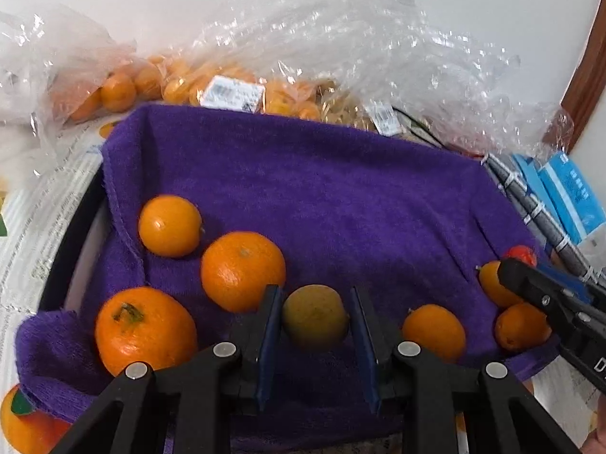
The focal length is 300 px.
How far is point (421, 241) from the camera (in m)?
0.21
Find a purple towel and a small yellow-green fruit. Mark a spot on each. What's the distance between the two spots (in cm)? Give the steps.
Purple towel: pixel (320, 193), depth ≈ 21.8 cm
Small yellow-green fruit: pixel (315, 316), depth ≈ 10.4 cm
Difference in the image plane ≈ 5.5 cm
Depth difference = 21.8 − 10.4 = 11.4 cm
Distance = √(difference in the image plane² + depth difference²) = √(5.5² + 11.4²) = 12.7 cm
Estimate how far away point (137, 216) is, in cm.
14.2
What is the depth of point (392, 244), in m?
0.20
